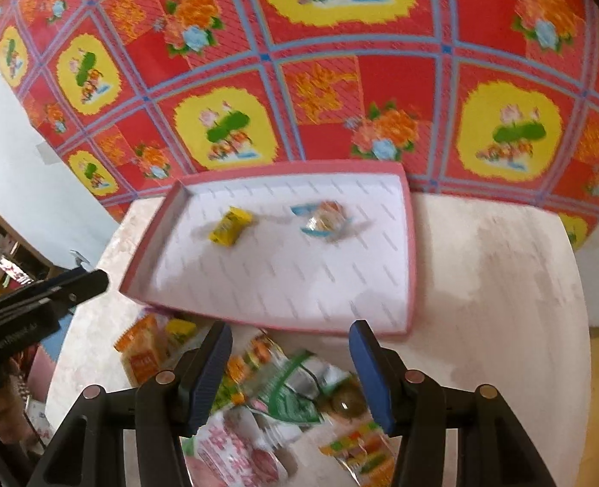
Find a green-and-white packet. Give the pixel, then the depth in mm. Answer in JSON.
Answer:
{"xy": [291, 390], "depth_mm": 142}

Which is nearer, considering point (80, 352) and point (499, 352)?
point (499, 352)

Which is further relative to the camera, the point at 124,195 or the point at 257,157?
the point at 124,195

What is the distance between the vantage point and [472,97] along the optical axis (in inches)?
6.33

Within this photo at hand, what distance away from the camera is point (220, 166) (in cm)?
30.2

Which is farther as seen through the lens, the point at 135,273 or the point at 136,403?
the point at 135,273

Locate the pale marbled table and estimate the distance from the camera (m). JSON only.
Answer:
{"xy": [496, 305], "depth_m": 0.171}

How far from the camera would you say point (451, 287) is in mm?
194

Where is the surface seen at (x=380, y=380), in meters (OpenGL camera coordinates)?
(0.026, -0.042, -0.072)

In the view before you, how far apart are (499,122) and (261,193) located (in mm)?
269

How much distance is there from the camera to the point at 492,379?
0.457 ft

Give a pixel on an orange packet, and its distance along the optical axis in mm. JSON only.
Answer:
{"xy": [141, 351], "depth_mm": 178}

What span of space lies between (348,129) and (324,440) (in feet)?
0.859

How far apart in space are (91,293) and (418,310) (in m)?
0.252

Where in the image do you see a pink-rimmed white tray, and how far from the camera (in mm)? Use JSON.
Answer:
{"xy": [411, 270], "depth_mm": 185}

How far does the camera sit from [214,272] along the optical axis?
25.4cm

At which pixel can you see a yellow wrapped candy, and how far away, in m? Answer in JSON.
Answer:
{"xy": [231, 226], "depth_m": 0.263}

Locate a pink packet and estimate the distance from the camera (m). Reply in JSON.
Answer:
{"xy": [235, 459], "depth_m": 0.127}

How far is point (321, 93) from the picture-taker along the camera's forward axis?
206 mm

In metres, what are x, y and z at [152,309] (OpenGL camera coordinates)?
(-0.147, -0.065, -0.227)

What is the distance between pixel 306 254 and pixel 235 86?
174 millimetres

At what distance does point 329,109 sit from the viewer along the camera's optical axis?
0.713ft

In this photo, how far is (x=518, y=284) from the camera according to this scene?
172 millimetres
